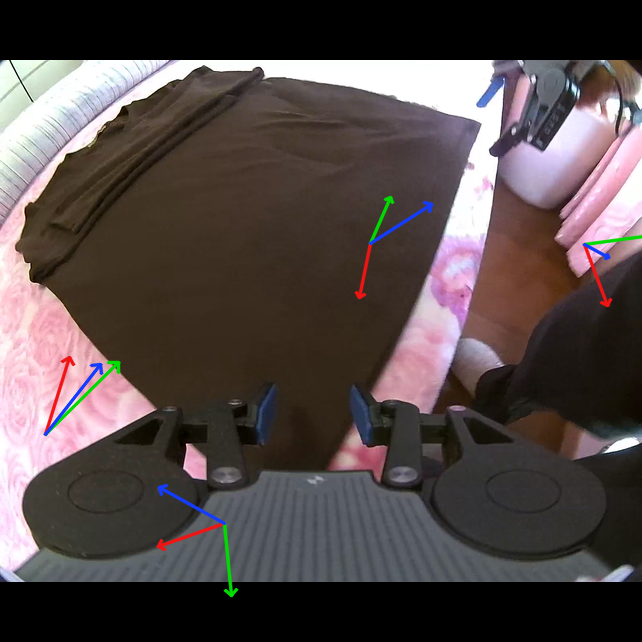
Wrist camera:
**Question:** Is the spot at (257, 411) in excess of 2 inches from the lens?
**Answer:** Yep.

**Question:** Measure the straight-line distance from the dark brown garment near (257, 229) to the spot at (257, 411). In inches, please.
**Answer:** ~7.9 inches

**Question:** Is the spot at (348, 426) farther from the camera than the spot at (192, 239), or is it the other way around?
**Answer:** The spot at (192, 239) is the farther one.

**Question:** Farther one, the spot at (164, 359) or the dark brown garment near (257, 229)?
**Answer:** The dark brown garment near (257, 229) is more distant.

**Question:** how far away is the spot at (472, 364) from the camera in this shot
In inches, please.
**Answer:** 24.0 inches from the camera.

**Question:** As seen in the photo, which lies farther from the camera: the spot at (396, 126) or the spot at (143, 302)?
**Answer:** the spot at (396, 126)

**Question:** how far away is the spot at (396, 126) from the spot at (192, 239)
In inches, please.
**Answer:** About 11.1 inches apart.

